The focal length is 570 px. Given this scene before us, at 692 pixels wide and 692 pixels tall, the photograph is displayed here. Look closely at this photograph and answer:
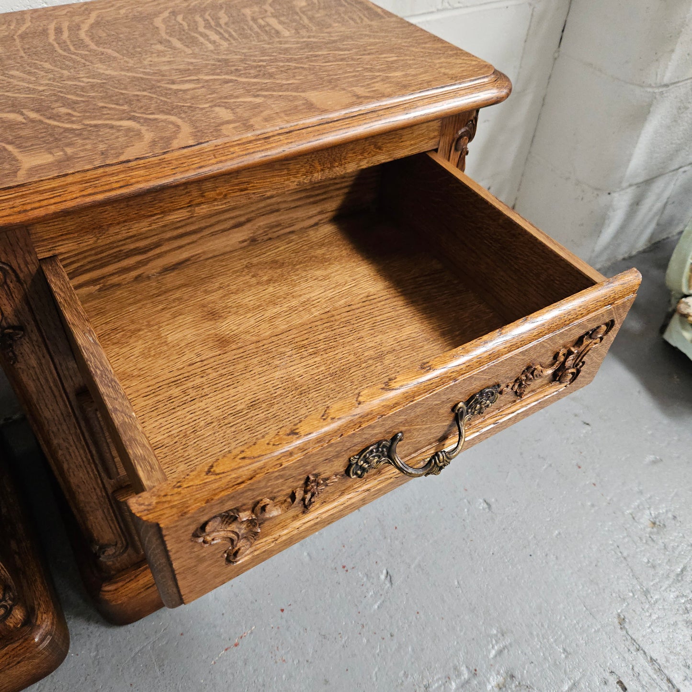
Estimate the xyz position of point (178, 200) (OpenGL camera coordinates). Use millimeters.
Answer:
(-158, 137, -543)

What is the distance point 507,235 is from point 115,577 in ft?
2.49

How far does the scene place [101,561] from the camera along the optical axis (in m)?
0.86

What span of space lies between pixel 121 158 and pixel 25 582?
68 centimetres

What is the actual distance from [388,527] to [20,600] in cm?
60

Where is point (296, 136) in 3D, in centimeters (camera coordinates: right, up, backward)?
(-5, 20, -54)

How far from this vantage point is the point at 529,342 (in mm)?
537

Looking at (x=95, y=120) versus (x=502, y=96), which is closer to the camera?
(x=95, y=120)

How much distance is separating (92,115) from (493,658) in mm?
939

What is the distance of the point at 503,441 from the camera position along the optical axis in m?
1.24

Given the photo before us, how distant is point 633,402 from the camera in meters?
1.32

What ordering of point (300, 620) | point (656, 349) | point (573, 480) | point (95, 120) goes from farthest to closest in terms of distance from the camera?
point (656, 349), point (573, 480), point (300, 620), point (95, 120)

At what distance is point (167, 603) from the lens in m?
0.48

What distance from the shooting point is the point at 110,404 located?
44 cm

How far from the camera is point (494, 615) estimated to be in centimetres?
97

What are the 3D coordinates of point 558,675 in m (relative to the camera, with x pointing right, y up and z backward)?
(0.33, -0.52, -0.90)

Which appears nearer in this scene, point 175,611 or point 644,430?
point 175,611

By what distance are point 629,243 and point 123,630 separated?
5.13 ft

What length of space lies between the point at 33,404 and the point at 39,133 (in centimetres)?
30

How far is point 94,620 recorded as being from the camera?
0.95 metres

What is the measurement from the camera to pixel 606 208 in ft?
4.70

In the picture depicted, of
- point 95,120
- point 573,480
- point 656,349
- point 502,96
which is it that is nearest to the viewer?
point 95,120
